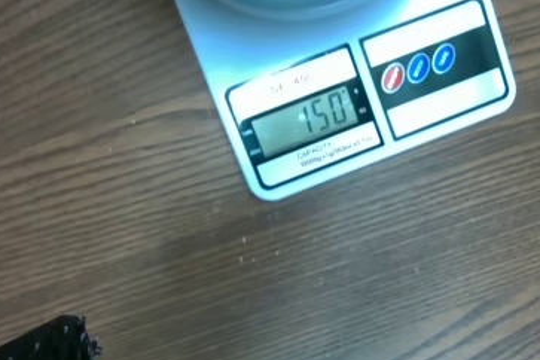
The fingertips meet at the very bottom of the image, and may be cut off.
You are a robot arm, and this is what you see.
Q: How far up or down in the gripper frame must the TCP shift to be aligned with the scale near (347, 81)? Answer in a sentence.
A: The vertical component of the scale's offset from the gripper axis, in the wrist image, is 0.6 cm up.
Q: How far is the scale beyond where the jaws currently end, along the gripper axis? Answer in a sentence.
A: The remaining forward travel before the fingers are even with the scale is 17.4 cm.
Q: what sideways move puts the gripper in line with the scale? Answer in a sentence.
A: I need to move sideways to line up with the scale, and the move is 1.1 cm to the right.
